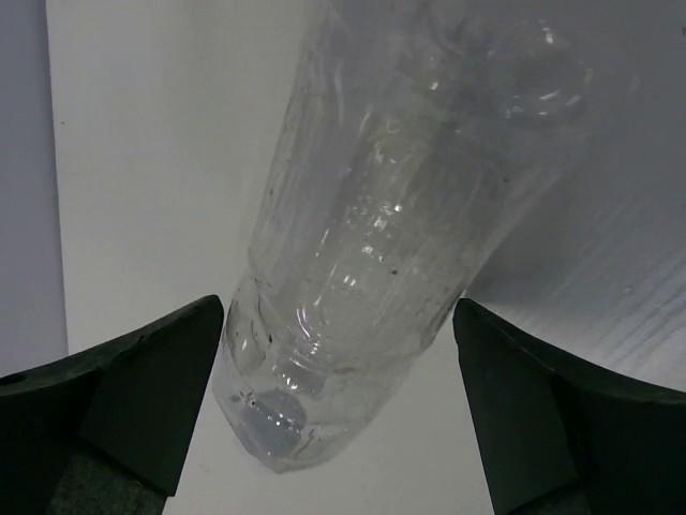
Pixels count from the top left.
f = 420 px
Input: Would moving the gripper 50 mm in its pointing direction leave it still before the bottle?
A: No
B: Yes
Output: A
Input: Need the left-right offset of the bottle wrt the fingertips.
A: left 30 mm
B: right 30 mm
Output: B
